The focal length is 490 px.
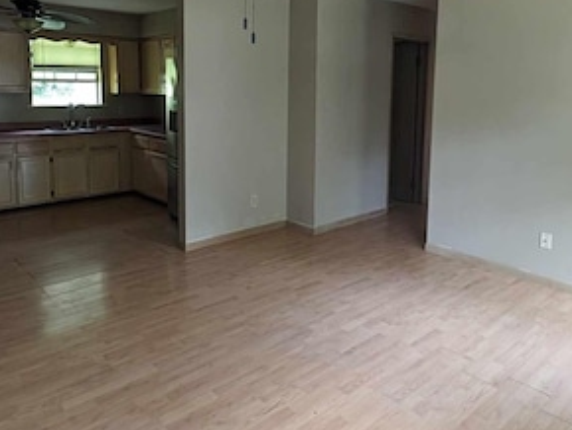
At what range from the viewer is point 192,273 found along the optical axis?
399 centimetres

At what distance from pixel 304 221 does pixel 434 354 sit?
231 centimetres

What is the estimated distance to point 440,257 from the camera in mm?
4355

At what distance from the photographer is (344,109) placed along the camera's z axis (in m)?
4.87

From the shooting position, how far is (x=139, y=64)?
648 centimetres

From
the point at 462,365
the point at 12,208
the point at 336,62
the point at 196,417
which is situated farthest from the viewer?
the point at 12,208

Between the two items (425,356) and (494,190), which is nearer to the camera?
(425,356)

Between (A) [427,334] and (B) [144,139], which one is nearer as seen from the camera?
(A) [427,334]

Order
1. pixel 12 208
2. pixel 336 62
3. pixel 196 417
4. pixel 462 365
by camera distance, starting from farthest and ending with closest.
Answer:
1. pixel 12 208
2. pixel 336 62
3. pixel 462 365
4. pixel 196 417

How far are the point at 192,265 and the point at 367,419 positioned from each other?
2.14 m

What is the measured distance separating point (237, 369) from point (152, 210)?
3.40 meters

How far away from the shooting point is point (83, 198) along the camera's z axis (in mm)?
6059

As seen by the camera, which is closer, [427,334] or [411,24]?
[427,334]

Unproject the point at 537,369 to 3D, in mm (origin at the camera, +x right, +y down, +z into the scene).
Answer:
(1338, 780, 2809)

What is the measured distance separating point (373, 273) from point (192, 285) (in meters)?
1.43

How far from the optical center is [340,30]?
4.61 m

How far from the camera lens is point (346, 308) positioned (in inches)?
136

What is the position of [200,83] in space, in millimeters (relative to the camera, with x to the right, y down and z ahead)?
(-763, -1195, 4169)

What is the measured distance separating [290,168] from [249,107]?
82 centimetres

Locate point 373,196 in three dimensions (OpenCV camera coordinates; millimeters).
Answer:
(971, -270, 5479)

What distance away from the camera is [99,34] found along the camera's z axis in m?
6.06

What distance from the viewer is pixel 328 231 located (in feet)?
16.5

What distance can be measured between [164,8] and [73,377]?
15.6ft
